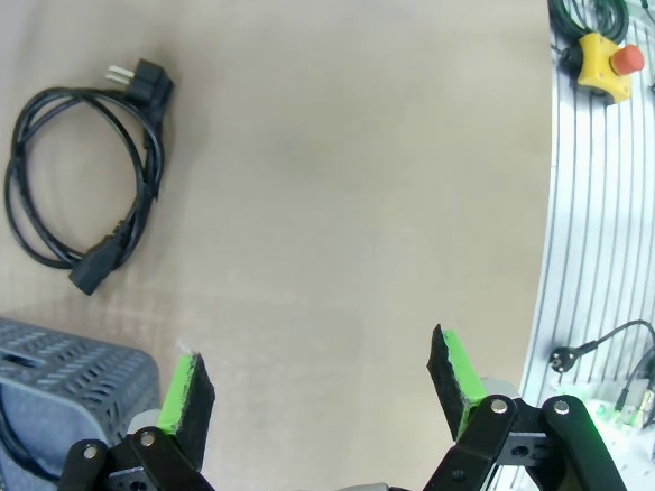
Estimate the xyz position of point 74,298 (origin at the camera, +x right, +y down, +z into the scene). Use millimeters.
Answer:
(-212, 44, 293)

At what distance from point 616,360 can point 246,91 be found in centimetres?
60.8

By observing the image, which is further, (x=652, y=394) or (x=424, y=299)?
(x=652, y=394)

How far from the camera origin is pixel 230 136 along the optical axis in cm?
29.6

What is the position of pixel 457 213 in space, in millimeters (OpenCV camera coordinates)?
(103, -26, 312)

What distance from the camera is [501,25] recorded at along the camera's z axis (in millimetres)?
307

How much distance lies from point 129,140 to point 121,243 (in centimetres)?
7.7

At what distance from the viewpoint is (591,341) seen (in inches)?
17.96

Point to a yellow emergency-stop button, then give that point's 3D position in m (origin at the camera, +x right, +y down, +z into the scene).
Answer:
(601, 55), at (0.361, -0.253, 0.409)

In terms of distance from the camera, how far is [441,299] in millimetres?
315

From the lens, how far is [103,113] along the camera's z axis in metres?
0.266

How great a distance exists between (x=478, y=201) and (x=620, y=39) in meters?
0.439

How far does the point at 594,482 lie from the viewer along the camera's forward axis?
6.2 cm

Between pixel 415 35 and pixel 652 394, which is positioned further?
pixel 652 394

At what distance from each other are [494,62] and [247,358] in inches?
12.69

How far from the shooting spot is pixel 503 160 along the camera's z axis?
313mm

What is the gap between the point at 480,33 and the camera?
30.6 centimetres
